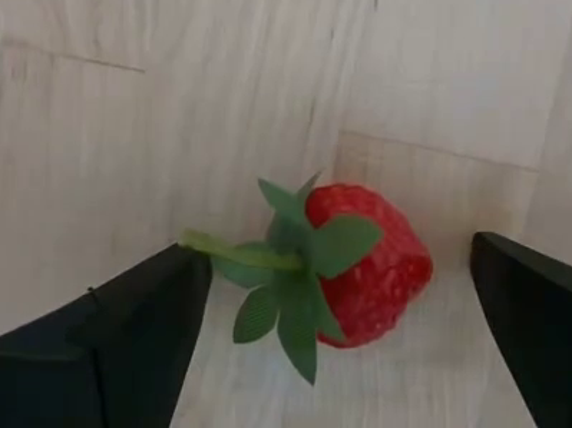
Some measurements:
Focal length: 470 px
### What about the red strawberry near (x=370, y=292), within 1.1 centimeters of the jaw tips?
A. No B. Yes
A. No

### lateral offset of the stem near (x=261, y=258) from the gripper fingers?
Left by 1.7 centimeters.

